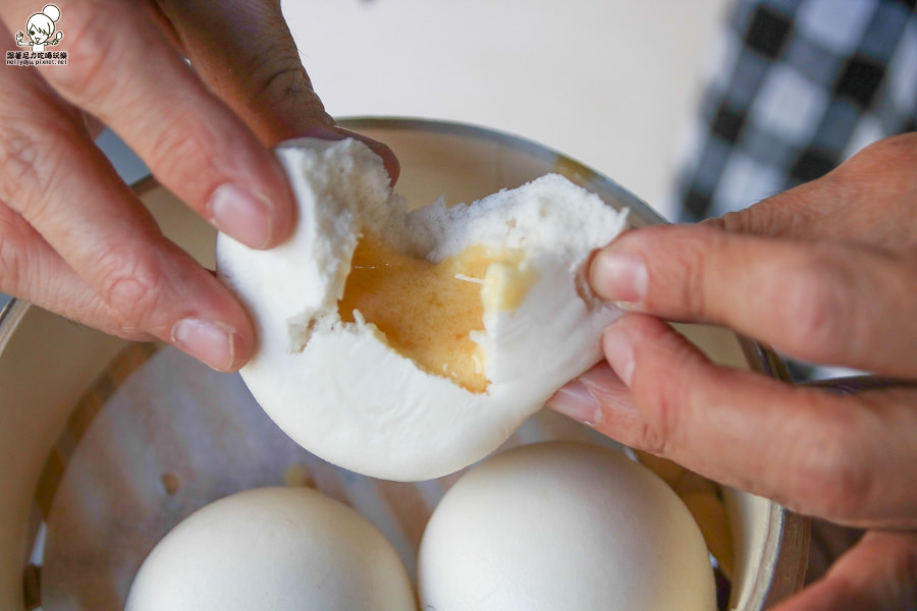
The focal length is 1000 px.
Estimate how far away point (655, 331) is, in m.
0.157
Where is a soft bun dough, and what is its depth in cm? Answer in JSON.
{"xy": [370, 363], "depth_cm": 16.5}
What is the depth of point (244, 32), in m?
0.196
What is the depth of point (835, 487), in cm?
14.4
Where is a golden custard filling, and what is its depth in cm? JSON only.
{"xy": [434, 303], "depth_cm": 17.4}
